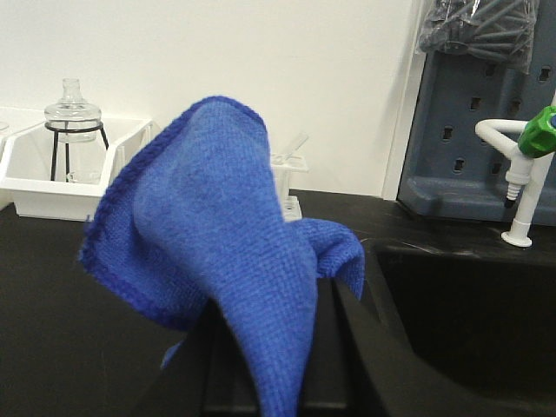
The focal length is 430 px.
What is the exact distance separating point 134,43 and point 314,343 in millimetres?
772

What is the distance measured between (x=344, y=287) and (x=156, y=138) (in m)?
0.077

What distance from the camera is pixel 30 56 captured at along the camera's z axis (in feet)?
2.523

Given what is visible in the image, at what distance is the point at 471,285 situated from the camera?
67.8 cm

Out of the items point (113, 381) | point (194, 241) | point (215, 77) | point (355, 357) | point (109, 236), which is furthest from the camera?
point (215, 77)

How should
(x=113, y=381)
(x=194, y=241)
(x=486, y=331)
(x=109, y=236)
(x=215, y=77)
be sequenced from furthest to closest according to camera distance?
1. (x=215, y=77)
2. (x=486, y=331)
3. (x=113, y=381)
4. (x=109, y=236)
5. (x=194, y=241)

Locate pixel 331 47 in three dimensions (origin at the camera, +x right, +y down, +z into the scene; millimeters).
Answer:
(95, -258, 763)

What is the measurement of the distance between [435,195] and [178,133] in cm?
69.5

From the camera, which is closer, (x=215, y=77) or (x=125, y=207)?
(x=125, y=207)

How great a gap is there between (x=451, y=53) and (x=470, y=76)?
88mm

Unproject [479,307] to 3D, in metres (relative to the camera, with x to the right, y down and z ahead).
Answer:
(0.319, 0.179, 0.691)

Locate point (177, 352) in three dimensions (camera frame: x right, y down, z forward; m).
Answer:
(-0.020, 0.033, 0.089)

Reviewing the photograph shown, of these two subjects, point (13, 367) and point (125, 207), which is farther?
point (13, 367)

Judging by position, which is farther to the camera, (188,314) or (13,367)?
(13,367)

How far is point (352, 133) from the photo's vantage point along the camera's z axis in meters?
0.823

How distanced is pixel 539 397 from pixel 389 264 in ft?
1.190

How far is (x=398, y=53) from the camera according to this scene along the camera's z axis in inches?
30.21

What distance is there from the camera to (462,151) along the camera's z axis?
31.61 inches

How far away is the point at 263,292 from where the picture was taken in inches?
3.79

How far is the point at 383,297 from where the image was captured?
1.768 ft

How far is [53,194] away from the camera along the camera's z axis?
0.623 m

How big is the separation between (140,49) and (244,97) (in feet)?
0.648

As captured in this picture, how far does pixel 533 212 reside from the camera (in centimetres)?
69.4
